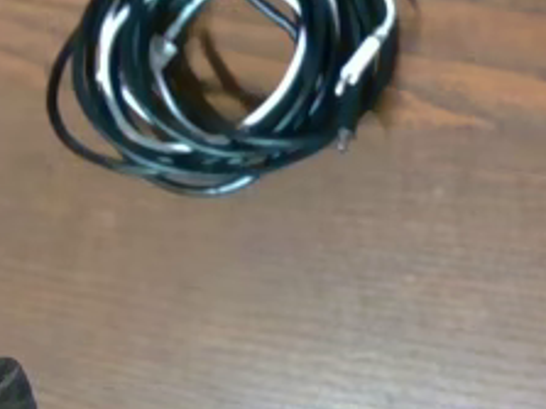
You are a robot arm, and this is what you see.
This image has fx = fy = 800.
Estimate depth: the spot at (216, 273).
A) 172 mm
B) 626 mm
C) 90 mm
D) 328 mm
D
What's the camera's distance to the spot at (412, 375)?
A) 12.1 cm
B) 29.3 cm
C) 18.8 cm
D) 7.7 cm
B
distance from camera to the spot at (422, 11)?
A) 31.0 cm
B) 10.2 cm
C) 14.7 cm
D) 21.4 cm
A
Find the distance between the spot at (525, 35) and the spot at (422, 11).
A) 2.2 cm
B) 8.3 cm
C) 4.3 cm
C
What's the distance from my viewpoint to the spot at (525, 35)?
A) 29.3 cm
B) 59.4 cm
A
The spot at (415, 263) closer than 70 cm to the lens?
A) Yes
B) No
A
